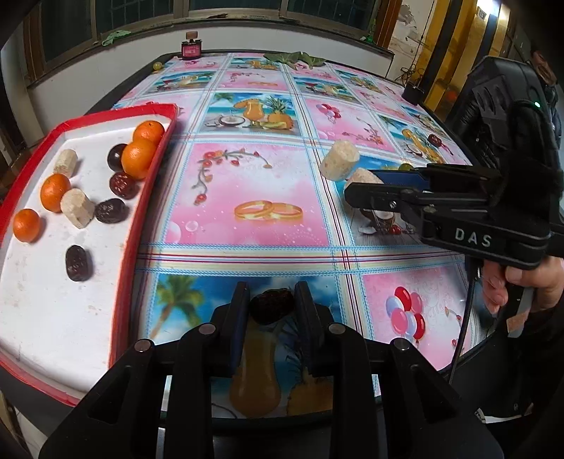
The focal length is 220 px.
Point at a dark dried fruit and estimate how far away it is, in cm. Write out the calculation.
Pixel: (271, 305)
Edge pixels: (264, 291), (280, 320)
Size in pixels = sqrt((280 - 264)^2 + (320 - 291)^2) = 33 px
Real size ≈ 1.9 cm
Depth = focal length * real size / size in pixels = 220 * 1.9 / 33 = 12.7 cm
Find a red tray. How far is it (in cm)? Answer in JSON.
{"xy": [122, 282], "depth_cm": 9.7}
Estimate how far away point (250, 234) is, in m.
0.161
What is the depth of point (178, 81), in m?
0.331
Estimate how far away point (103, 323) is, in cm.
10.2
